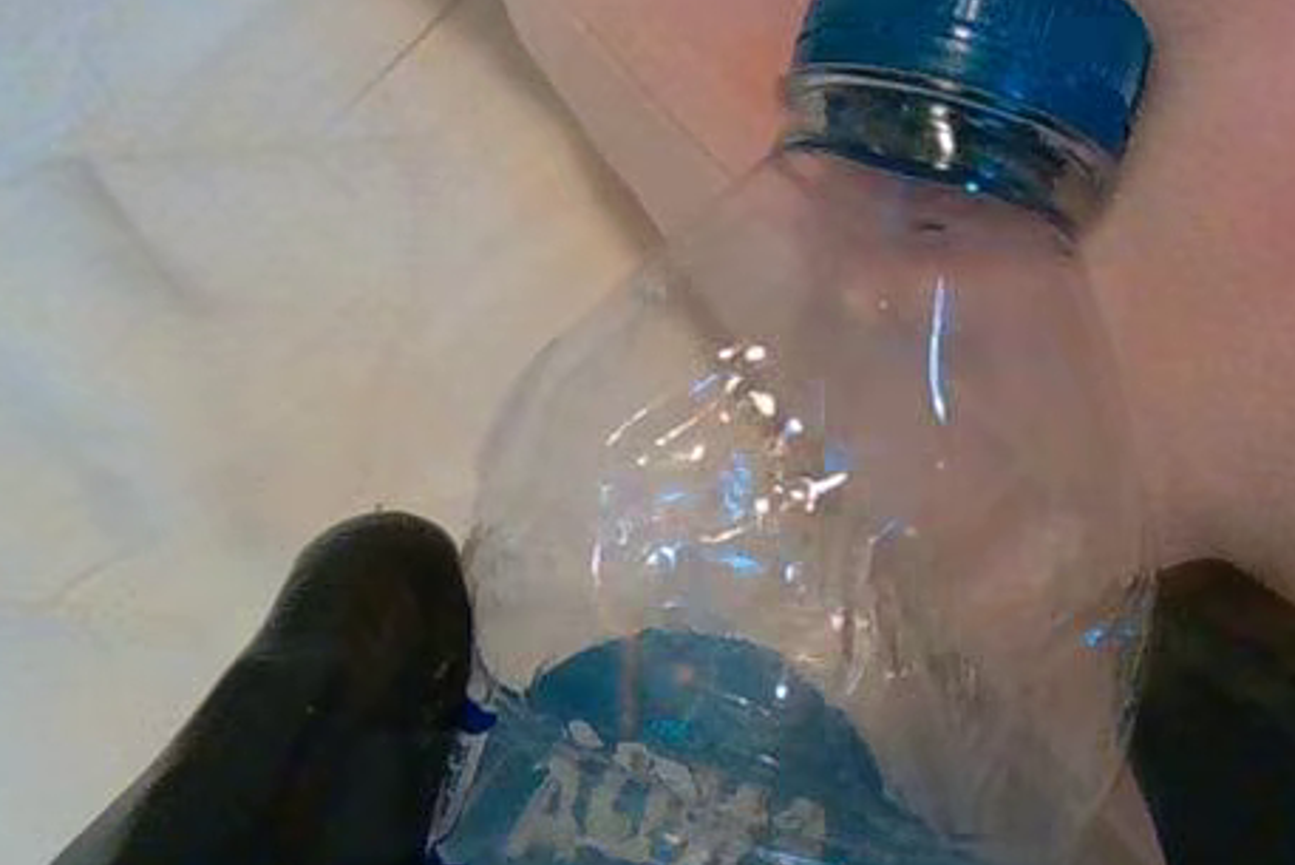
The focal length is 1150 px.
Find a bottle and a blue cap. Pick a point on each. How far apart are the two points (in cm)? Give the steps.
Bottle: at (811, 560), depth ≈ 8.5 cm
Blue cap: at (987, 18), depth ≈ 7.9 cm
Gap in the image plane ≈ 3.9 cm
Depth gap = 8.5 - 7.9 = 0.6 cm
Distance = √(gap in the image plane² + depth gap²) = √(3.9² + 0.6²) = 3.9 cm
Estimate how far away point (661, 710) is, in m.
0.080
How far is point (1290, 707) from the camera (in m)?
0.072
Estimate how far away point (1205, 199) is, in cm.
8.7
